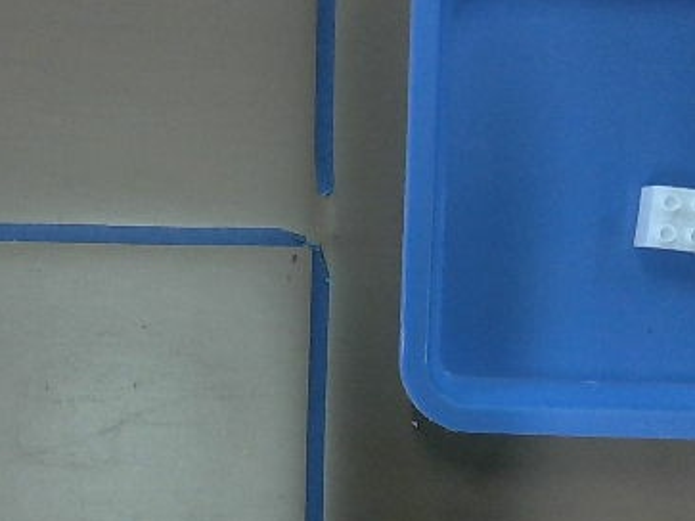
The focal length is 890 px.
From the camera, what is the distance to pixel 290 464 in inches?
19.27

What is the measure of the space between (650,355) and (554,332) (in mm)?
53

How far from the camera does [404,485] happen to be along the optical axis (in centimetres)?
49.3

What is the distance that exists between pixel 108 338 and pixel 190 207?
0.086 metres

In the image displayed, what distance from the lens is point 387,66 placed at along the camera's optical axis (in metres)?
0.486

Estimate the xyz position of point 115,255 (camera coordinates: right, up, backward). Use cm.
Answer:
(-12.8, 0.3, -48.2)

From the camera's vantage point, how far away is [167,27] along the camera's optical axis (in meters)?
0.481

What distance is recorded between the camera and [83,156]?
0.480 metres

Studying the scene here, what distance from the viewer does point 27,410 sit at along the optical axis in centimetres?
48.2

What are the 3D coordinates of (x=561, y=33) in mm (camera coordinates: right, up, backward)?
(113, 120, -489)

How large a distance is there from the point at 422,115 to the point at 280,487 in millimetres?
216

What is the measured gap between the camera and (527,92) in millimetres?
489

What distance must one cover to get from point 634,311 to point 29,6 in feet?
1.205

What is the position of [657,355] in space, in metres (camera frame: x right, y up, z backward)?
(0.168, -0.052, -0.496)

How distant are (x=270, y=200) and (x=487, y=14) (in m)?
0.151

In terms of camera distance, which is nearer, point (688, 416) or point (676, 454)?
point (688, 416)

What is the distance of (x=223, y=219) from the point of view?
1.590 ft

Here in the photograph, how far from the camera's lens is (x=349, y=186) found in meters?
0.487

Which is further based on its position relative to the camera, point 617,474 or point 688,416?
point 617,474

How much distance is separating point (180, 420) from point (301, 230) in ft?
0.410
